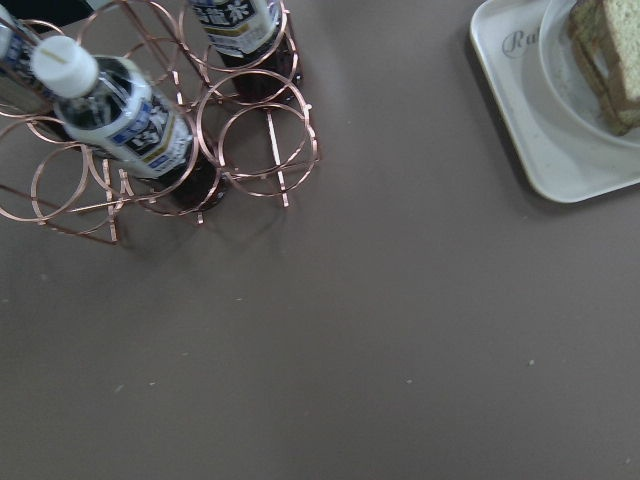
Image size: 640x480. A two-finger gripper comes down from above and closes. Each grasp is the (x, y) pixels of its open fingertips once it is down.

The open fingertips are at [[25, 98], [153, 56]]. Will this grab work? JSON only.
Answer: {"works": true}

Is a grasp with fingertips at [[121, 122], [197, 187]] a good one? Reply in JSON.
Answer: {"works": false, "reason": "finger_hits_object"}

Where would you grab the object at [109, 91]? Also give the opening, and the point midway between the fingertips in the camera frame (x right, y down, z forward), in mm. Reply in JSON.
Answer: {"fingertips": [[63, 137], [128, 36]], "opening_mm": 74, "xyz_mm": [-138, -96, 286]}

